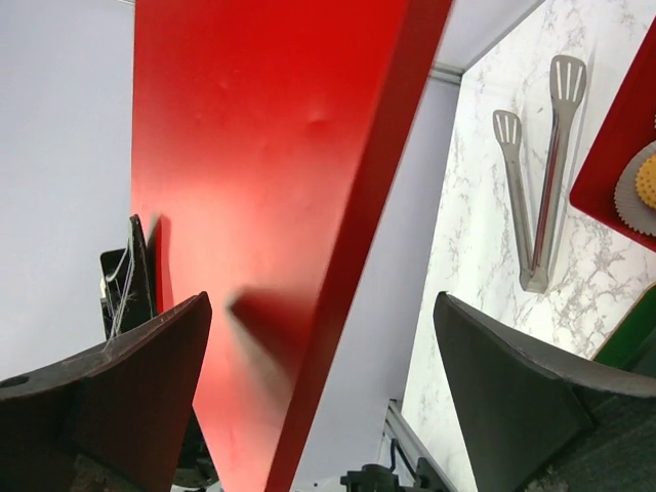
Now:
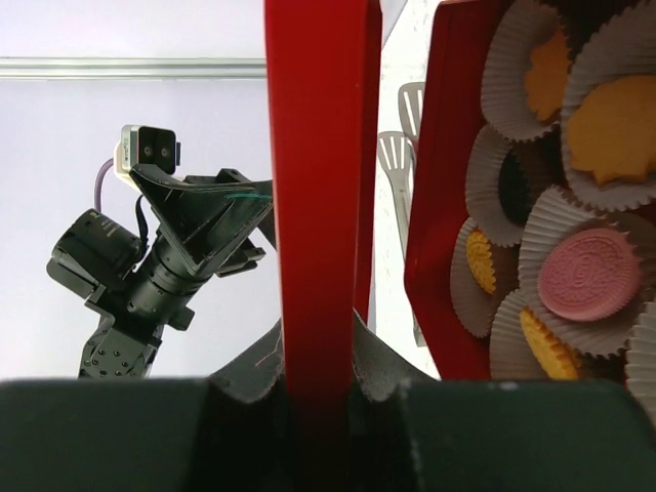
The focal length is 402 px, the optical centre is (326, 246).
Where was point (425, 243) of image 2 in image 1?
[600, 164]
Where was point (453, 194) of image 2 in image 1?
[640, 121]
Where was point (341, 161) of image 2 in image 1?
moved
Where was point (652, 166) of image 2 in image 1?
out of view
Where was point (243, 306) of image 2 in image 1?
hidden
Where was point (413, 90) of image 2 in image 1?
[565, 61]
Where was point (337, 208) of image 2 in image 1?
moved
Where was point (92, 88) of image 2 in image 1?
hidden
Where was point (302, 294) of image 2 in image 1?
moved
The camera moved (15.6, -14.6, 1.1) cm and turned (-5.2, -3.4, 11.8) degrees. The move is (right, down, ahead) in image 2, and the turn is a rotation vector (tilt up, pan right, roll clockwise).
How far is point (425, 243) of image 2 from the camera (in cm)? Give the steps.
Same point in image 1: (600, 164)
Lens distortion: small
Without the rotation = (600, 164) rotated by (5.2, 3.4, -11.8) degrees = (617, 59)
Shift in x = 617 - 425 = 192 px
Pixels from centre = 617 - 326 = 291 px
Depth = (focal length * move right - pixels from centre * move ahead) / shift = (402 * 15.6 - 291 * 1.1) / 192 = (6271.2 - 320.1) / 192 = 5951.1 / 192 = 31.0 cm
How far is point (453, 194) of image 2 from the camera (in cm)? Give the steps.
Same point in image 1: (640, 121)
Lens distortion: small
Without the rotation = (640, 121) rotated by (5.2, 3.4, -11.8) degrees = (655, 1)
Shift in x = 655 - 453 = 202 px
Pixels from centre = 655 - 326 = 329 px
Depth = (focal length * move right - pixels from centre * move ahead) / shift = (402 * 15.6 - 329 * 1.1) / 202 = (6271.2 - 361.9) / 202 = 5909.3 / 202 = 29.3 cm
